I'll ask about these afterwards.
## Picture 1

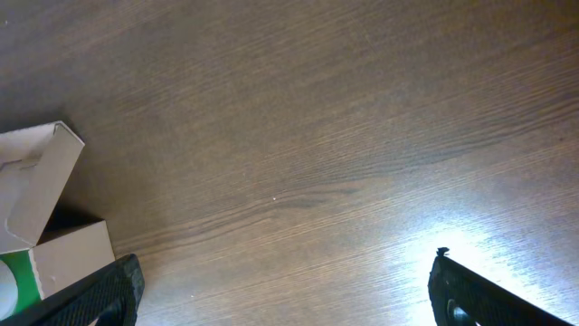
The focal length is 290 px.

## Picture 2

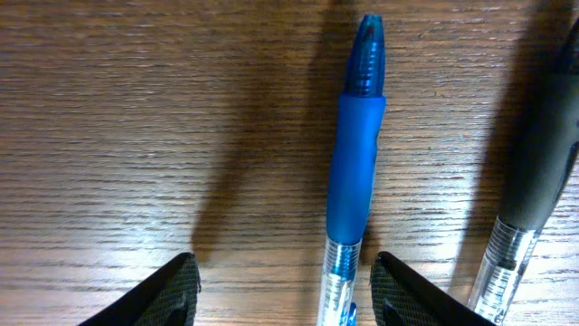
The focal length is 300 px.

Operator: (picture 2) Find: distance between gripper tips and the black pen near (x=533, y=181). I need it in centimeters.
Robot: 7.3
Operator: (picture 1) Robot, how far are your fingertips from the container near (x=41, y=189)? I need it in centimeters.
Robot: 33.3
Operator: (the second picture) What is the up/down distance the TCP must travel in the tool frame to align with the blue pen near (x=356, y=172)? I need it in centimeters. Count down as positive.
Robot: -3.8
